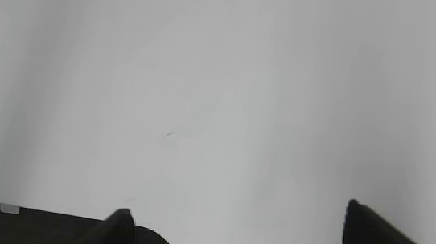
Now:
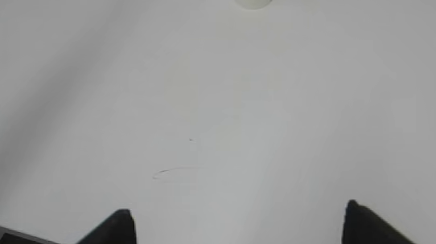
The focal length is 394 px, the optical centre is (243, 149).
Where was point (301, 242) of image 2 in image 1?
[311, 193]
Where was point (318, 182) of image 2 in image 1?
[324, 129]
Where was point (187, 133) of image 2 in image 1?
[188, 90]
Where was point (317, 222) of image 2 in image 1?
[325, 171]
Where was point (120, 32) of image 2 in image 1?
out of view
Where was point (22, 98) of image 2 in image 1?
[14, 71]
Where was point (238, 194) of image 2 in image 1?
[247, 152]
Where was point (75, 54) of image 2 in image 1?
[50, 7]
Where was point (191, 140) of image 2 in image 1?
[192, 97]
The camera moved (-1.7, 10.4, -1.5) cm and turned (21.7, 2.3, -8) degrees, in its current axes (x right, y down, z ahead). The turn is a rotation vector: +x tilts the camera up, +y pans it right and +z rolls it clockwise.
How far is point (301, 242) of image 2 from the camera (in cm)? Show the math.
Same point in image 1: (311, 193)
Lens distortion: small
Without the rotation = (311, 193) rotated by (-21.7, -2.3, 8) degrees = (283, 367)
Parallax in y = 367 - 242 = 125 px
Pixels from centre = 367 - 149 = 218 px
Depth = (focal length * move down - pixels from centre * move ahead) / parallax = (394 * 10.4 - 218 * (-1.5)) / 125 = (4097.6 - (-327)) / 125 = 4424.6 / 125 = 35.4 cm
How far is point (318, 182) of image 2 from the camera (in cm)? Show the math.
Same point in image 1: (324, 129)
Lens distortion: small
Without the rotation = (324, 129) rotated by (-21.7, -2.3, 8) degrees = (303, 294)
Parallax in y = 294 - 182 = 112 px
Pixels from centre = 294 - 149 = 145 px
Depth = (focal length * move down - pixels from centre * move ahead) / parallax = (394 * 10.4 - 145 * (-1.5)) / 112 = (4097.6 - (-217.5)) / 112 = 4315.1 / 112 = 38.5 cm
